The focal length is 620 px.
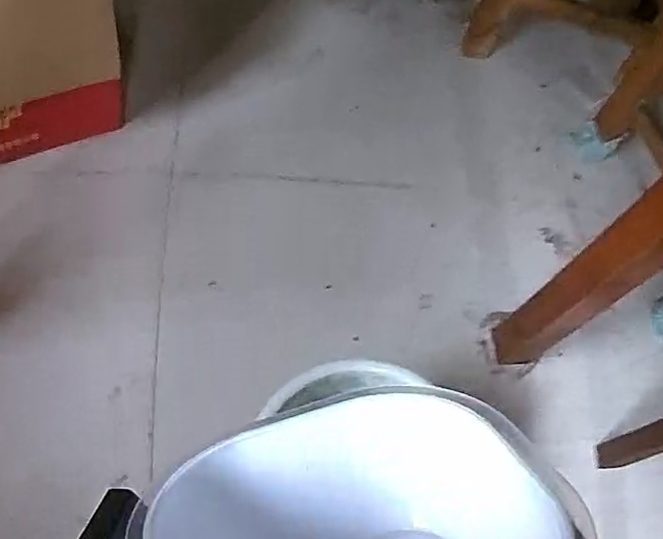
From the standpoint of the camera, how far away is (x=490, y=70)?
0.921 metres

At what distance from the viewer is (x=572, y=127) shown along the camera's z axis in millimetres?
903

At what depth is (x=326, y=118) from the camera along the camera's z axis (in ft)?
2.655

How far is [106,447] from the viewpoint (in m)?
0.569

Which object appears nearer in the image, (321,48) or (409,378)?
(409,378)

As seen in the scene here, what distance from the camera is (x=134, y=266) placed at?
664 millimetres

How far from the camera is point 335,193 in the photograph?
75.5 centimetres

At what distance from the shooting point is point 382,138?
811 mm

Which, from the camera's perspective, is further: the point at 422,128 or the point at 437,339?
the point at 422,128

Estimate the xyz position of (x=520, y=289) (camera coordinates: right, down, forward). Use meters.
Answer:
(0.237, 0.022, 0.743)

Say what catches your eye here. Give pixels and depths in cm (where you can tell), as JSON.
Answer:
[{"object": "red band", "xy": [16, 144]}, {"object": "light tiled floor", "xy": [332, 181], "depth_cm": 76.2}]

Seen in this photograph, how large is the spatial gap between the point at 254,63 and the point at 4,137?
1.178 ft

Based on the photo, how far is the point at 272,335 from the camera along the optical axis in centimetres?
65.6

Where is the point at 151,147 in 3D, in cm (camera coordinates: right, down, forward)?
(-22.5, -15.7, 74.0)

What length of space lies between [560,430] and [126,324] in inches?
20.00

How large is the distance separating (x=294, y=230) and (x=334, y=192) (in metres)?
0.077

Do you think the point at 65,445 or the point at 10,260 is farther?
the point at 10,260

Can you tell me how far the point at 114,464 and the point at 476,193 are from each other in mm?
557
